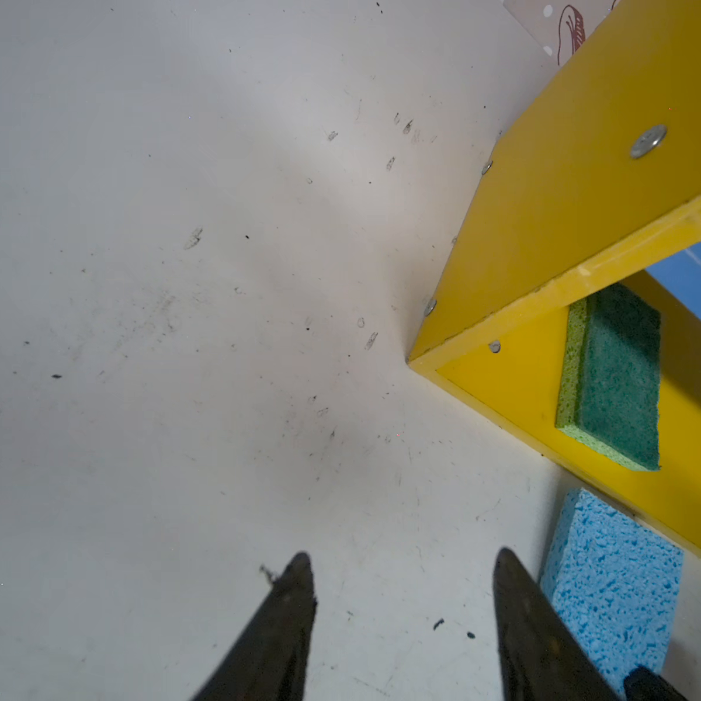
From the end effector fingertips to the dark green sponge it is 20.8 cm.
